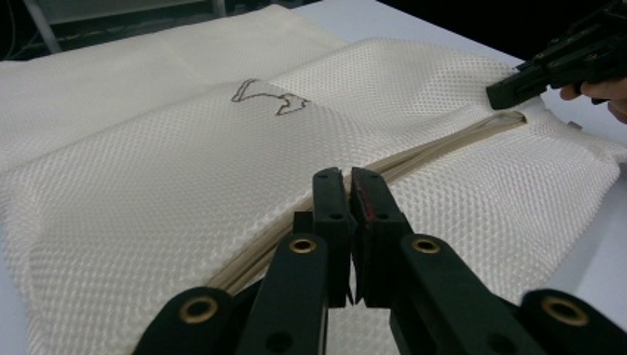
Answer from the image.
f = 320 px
**Camera-to-spot at pixel [571, 265] range?
A: 91 millimetres B: 146 millimetres C: 370 millimetres D: 232 millimetres**
D

**which one closer to camera, the spot at pixel [450, 59] or the spot at pixel [73, 67]?
A: the spot at pixel [450, 59] B: the spot at pixel [73, 67]**
A

**Depth estimate for the spot at pixel [448, 73], please.
A: 526 millimetres B: 139 millimetres C: 270 millimetres**
C

**distance from camera to the spot at pixel [14, 157]?
A: 242 millimetres B: 127 millimetres C: 463 millimetres**
A

**The spot at pixel [379, 271] is how far from the camera?
A: 77 millimetres B: 50 millimetres**
A

**Work out how far the spot at pixel [608, 230] is from the camera's viewpoint.
A: 174 millimetres B: 262 millimetres C: 115 millimetres**
B

